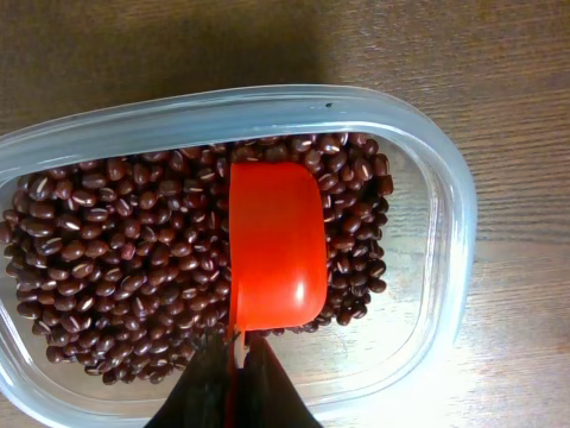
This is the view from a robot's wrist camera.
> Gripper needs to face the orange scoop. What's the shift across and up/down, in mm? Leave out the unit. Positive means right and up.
11, 20
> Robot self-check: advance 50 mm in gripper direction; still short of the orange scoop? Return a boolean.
False
